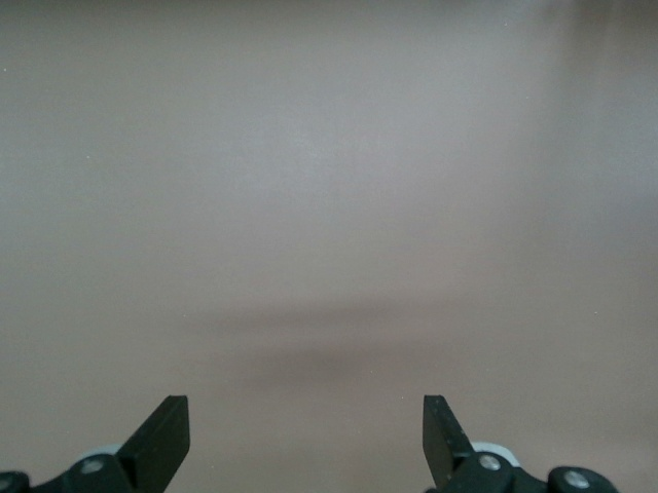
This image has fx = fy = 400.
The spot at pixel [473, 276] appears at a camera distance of 24.5 inches.
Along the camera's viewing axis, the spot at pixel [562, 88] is 23.4 inches out.
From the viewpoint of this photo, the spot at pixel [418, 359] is 25.2 inches away.
